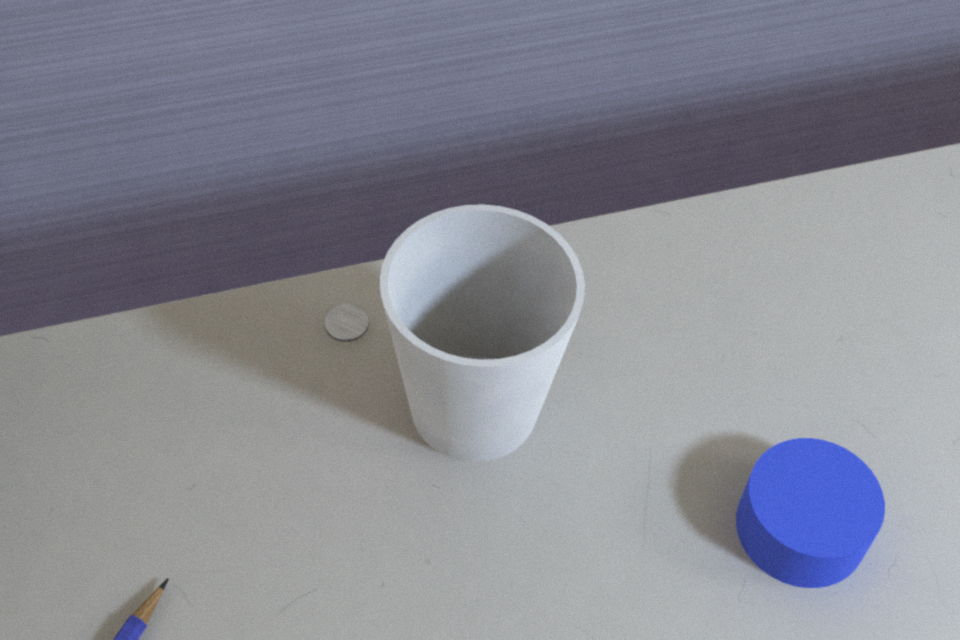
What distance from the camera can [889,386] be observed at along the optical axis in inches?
23.04

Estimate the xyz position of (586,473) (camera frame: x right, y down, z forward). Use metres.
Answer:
(0.044, 0.063, 0.553)

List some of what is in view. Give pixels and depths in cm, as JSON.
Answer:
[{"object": "cup", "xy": [480, 312], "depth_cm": 56.2}, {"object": "cylinder", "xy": [809, 512], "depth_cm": 51.6}]

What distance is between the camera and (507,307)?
55.6 cm

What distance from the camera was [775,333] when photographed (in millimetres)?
600

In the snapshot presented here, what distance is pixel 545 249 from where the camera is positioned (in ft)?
1.712

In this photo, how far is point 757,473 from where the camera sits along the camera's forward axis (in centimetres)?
52.6

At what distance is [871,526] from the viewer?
1.685ft

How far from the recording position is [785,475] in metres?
0.525

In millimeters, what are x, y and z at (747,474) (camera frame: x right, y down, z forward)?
(111, 64, 556)

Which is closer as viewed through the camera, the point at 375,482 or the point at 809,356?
the point at 375,482

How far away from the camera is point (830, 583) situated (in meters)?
0.525

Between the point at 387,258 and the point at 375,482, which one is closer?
the point at 387,258

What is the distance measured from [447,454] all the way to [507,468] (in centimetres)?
2.5

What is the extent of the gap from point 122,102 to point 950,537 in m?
0.639

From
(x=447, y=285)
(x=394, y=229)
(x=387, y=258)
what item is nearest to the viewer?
(x=387, y=258)

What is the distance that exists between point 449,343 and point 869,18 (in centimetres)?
66.9

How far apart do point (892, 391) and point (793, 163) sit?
2.195ft
